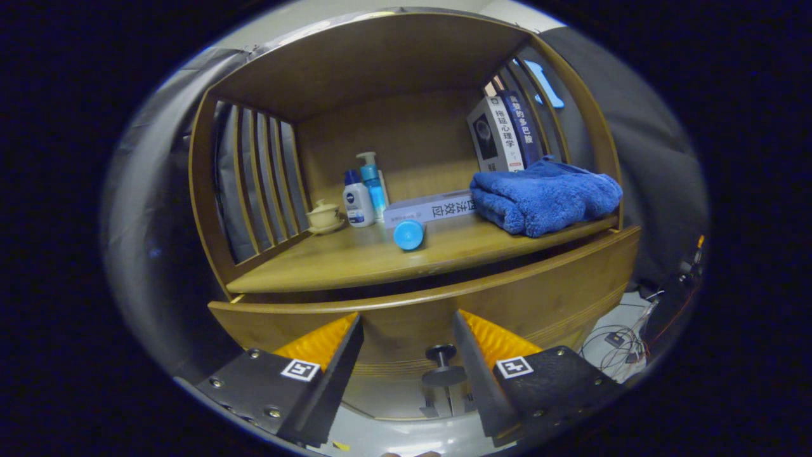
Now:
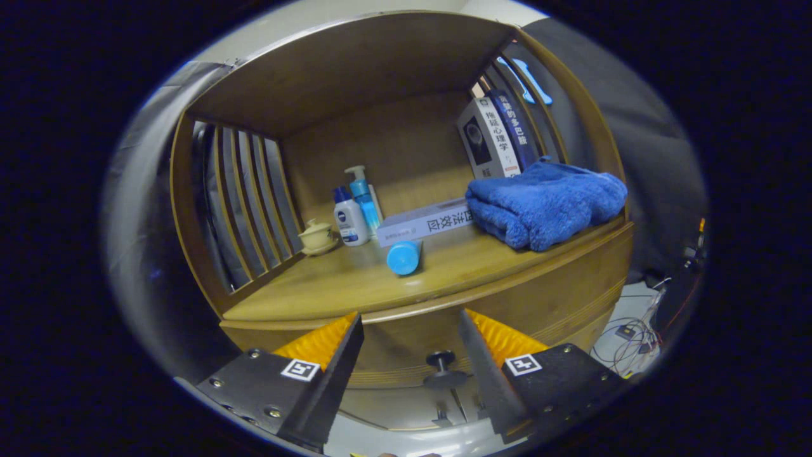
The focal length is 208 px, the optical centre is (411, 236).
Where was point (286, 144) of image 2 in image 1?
[300, 128]
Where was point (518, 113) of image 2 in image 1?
[527, 113]
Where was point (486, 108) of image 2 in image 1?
[496, 107]
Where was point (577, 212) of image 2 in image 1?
[571, 205]
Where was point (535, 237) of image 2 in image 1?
[530, 223]
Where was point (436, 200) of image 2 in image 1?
[442, 190]
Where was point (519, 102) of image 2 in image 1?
[529, 103]
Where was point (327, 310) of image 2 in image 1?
[332, 279]
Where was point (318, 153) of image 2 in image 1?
[331, 138]
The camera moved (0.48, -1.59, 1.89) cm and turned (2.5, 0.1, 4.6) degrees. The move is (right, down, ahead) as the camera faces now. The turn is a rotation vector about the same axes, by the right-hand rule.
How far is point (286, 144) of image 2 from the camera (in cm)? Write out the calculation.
Match in image 1: (300, 128)
Lens distortion: too large to triangulate
Depth by eye ≈ 42.9 cm
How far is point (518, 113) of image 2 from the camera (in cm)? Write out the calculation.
Match in image 1: (527, 113)
Lens distortion: too large to triangulate
Depth by eye ≈ 26.4 cm
